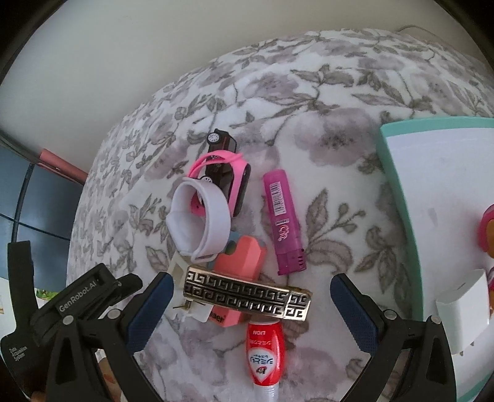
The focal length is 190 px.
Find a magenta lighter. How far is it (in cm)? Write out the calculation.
Position in the image: (282, 223)
Endpoints: (270, 224), (297, 219)
Span in pixels = √((297 - 270)² + (224 - 219)²) = 27 px
True span ≈ 1.9 cm
Depth = focal length · true span / span in pixels = 190 · 1.9 / 27 = 13.4 cm
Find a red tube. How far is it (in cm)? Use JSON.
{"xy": [264, 356], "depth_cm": 10.2}
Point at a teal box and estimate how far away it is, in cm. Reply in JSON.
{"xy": [398, 198], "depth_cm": 9.3}
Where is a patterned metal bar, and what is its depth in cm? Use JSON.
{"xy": [247, 297], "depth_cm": 10.8}
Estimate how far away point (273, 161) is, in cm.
16.2
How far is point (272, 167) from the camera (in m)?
0.160
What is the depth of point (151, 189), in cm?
23.3
